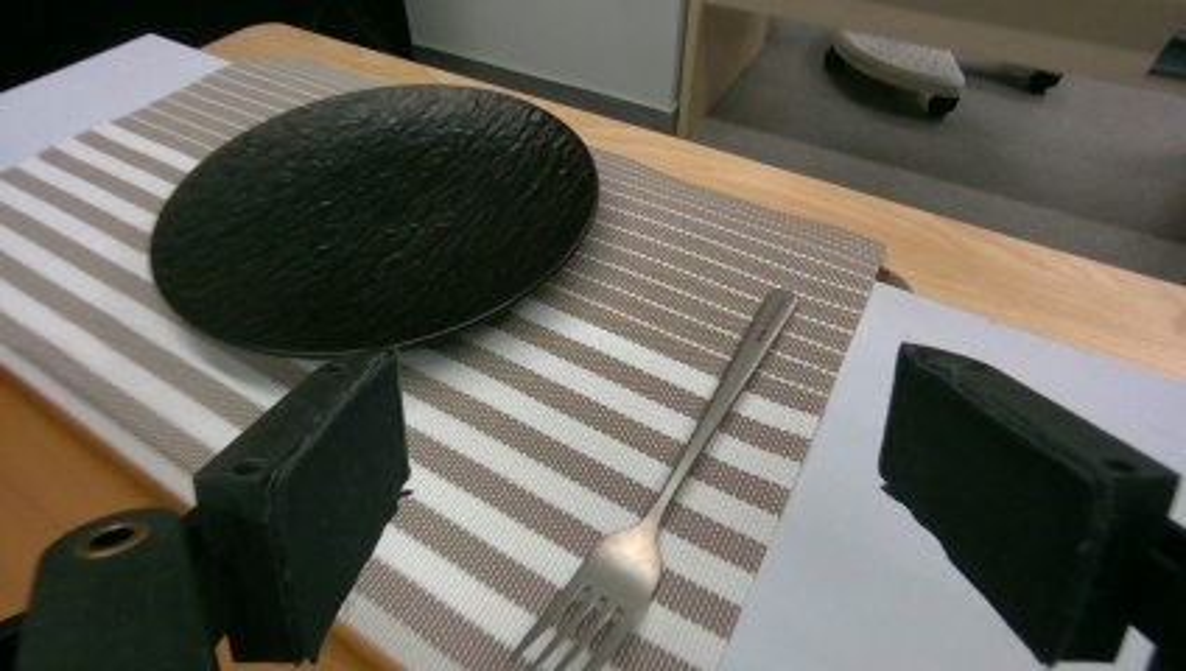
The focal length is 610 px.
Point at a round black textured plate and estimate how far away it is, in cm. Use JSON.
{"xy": [390, 211], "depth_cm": 30.5}
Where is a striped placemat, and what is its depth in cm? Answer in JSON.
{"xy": [558, 398], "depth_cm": 24.0}
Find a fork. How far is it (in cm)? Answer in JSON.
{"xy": [594, 610], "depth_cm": 18.8}
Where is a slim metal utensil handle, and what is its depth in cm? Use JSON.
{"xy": [779, 303], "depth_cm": 27.1}
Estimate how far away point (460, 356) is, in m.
0.254
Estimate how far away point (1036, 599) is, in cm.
7.1
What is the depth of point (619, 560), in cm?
19.7
